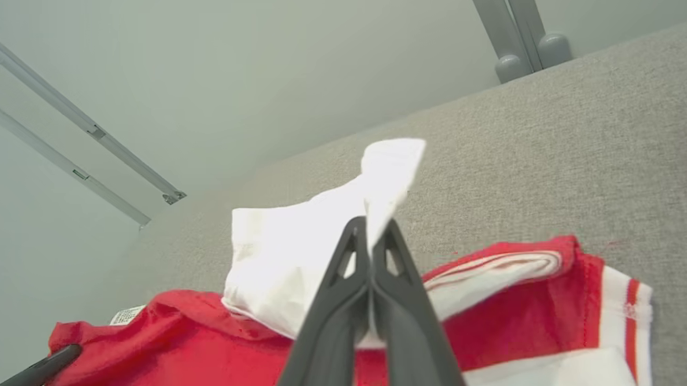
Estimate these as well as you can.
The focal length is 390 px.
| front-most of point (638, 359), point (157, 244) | point (638, 359) |
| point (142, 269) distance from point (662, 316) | 0.57 m |
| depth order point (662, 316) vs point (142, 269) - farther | point (142, 269) |
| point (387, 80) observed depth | 0.65 m |
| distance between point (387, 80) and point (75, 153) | 0.81 m |
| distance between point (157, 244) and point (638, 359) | 0.59 m |
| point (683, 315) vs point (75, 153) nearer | point (683, 315) |
